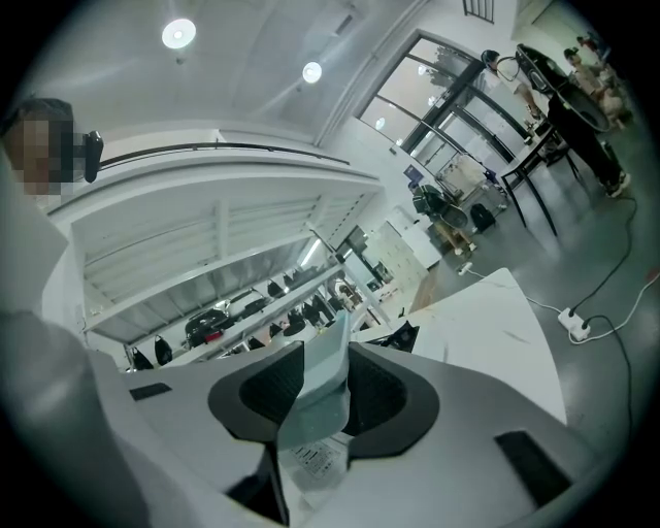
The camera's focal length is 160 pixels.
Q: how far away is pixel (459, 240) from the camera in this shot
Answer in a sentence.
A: The distance between the lens and pixel (459, 240) is 2.62 meters.
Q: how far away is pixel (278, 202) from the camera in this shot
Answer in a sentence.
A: The distance between the lens and pixel (278, 202) is 2.32 meters.
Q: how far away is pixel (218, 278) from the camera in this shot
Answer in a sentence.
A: The distance between the lens and pixel (218, 278) is 1.01 meters.
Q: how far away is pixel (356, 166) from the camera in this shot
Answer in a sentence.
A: The distance between the lens and pixel (356, 166) is 3.93 meters.
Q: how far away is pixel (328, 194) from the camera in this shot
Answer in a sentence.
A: The distance between the lens and pixel (328, 194) is 2.82 meters.
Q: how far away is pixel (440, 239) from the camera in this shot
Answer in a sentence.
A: The distance between the lens and pixel (440, 239) is 3.06 meters.
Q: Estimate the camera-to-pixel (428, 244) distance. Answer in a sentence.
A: The distance from the camera to pixel (428, 244) is 3.14 meters.
